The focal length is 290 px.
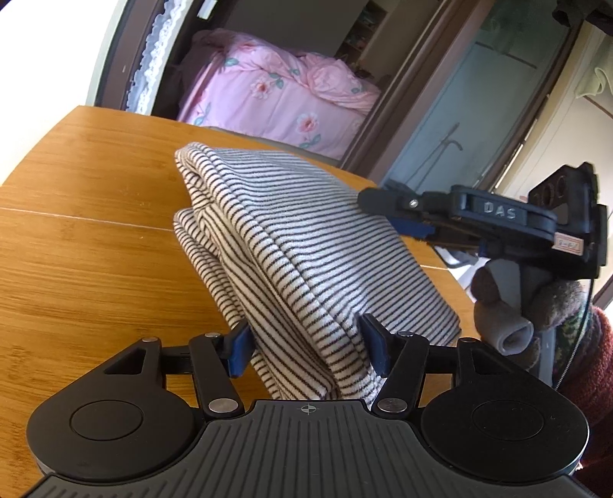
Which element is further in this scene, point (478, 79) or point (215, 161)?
point (478, 79)

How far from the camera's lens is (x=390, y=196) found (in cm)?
17.1

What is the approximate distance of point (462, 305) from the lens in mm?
371

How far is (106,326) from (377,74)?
3.478m

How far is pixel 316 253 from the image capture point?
0.129 meters

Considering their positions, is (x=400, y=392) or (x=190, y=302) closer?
(x=400, y=392)

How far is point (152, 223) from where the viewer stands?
20.7 centimetres

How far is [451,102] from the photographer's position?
134.7cm

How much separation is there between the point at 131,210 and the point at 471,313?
43.8 cm

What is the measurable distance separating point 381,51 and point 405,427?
3.639 metres

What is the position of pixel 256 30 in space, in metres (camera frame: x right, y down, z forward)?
(-0.542, -2.358, 2.389)

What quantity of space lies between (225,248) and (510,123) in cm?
159.9

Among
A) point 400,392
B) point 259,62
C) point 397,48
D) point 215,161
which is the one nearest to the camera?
point 400,392

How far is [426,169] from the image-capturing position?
149.3 centimetres

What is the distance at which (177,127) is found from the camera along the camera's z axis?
1.202ft

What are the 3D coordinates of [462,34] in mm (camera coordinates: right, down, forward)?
(477, -662, 593)

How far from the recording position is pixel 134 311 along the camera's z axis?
14.7 cm

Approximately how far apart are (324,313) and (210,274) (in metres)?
0.063

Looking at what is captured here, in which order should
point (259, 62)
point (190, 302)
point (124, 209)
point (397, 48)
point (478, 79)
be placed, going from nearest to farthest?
point (190, 302) → point (124, 209) → point (259, 62) → point (478, 79) → point (397, 48)

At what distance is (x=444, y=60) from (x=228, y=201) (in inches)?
35.30

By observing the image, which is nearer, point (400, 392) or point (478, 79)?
point (400, 392)

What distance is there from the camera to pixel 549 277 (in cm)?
14.5

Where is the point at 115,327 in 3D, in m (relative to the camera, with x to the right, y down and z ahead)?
(-0.108, 0.044, 0.132)
